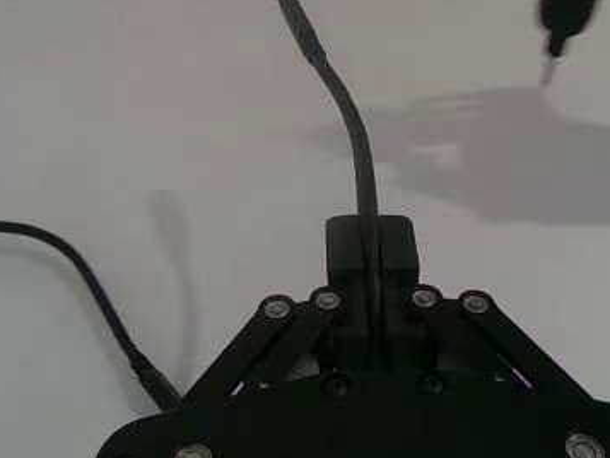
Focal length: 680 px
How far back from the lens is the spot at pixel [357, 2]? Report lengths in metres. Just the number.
0.463

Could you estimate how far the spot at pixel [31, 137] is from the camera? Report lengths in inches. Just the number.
14.7

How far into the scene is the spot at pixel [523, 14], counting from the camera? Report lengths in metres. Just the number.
0.440

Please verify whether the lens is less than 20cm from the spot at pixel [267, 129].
No.

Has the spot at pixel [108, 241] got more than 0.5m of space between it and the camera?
No.

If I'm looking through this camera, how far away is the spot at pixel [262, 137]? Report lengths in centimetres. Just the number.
36.5

